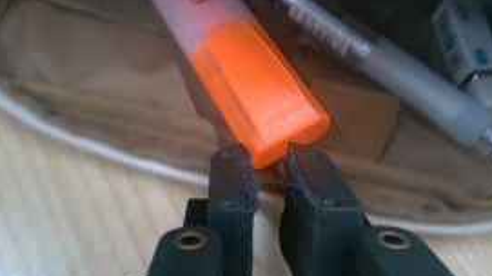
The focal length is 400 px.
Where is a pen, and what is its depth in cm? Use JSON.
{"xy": [374, 57], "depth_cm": 11.8}
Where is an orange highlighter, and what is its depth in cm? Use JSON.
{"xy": [271, 109], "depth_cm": 9.5}
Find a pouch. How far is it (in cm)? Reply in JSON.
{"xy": [64, 49], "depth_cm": 13.4}
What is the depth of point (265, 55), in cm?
9.9
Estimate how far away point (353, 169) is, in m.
0.112
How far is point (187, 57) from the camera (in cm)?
12.4
